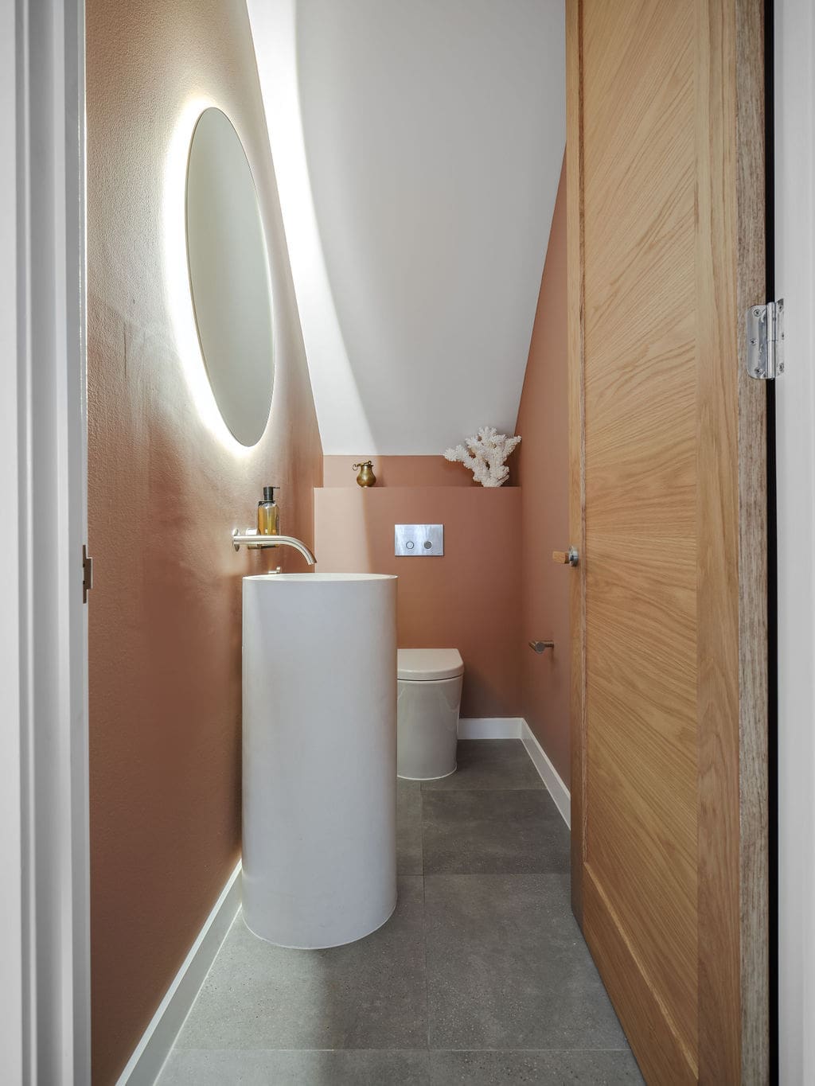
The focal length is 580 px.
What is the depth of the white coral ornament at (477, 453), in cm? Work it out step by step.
Edges: (443, 455), (509, 476)
Actual span ≈ 32.5 cm
Span in pixels = √((509 − 443)² + (476 − 455)²) = 69 px
Distance from the camera = focal length × actual span ÷ span in pixels = 580 × 32.5 ÷ 69 = 273.2 cm
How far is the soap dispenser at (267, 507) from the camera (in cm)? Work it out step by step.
Edges: (268, 485), (267, 535)
Actual span ≈ 13.6 cm
Span in pixels = √((268 − 267)² + (535 − 485)²) = 50 px
Distance from the camera = focal length × actual span ÷ span in pixels = 580 × 13.6 ÷ 50 = 157.8 cm
